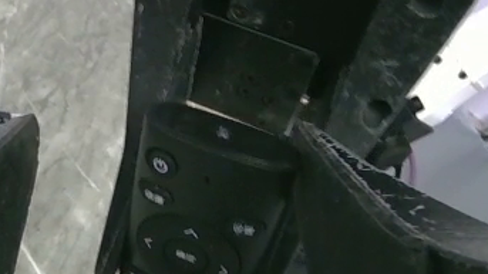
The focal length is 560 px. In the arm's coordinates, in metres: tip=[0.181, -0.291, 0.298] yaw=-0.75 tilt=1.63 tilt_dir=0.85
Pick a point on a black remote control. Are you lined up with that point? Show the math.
Black remote control: at (214, 176)
Going straight down, the gripper lands at: (163, 132)
Offset right in the image ≈ 0.011 m
Offset up in the image ≈ -0.015 m
Image right, in the arm's axes = (cos(yaw), sin(yaw)) = (cos(-0.75), sin(-0.75)) = (0.732, -0.682)
Image up, in the arm's axes = (-sin(yaw), cos(yaw)) = (0.682, 0.732)
Move = offset right × image right + offset up × image up = 0.011 × (0.732, -0.682) + (-0.015) × (0.682, 0.732) = (-0.002, -0.018) m
Target = tip + move = (0.181, -0.291) + (-0.002, -0.018) = (0.179, -0.309) m
Length of the move = √((-0.002)² + (-0.018)²) = 0.018 m
Lined up (within 0.02 m)? 0.018 < 0.02, so yes
